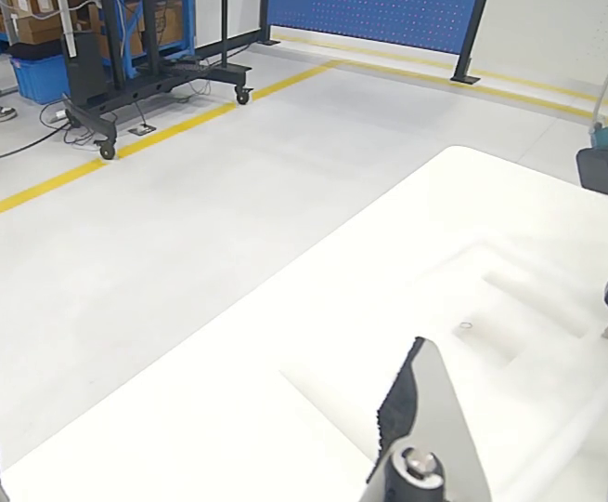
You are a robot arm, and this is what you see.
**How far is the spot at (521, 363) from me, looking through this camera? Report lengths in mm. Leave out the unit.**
417

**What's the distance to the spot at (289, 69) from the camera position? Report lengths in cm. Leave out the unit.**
330.7

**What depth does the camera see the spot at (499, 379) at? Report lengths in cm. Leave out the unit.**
41.3

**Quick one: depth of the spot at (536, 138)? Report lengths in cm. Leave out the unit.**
257.2

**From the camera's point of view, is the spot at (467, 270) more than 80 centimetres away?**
No

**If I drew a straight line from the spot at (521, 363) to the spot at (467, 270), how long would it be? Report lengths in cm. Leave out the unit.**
13.1

